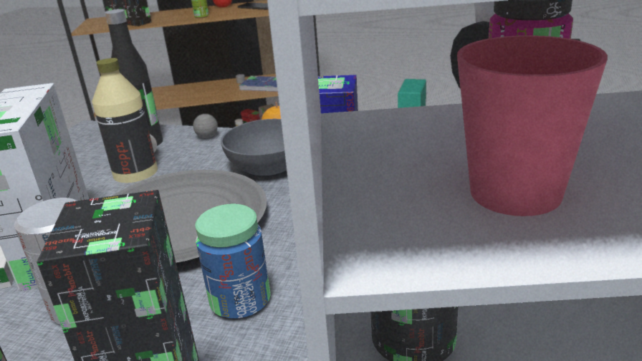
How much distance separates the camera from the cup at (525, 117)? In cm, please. approx. 34.3 cm
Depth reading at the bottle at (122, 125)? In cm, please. approx. 84.0 cm
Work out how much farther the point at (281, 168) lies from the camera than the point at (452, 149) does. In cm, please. approx. 35.9 cm
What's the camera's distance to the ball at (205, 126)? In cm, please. approx. 98.8 cm
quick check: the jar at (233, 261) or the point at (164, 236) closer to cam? the point at (164, 236)
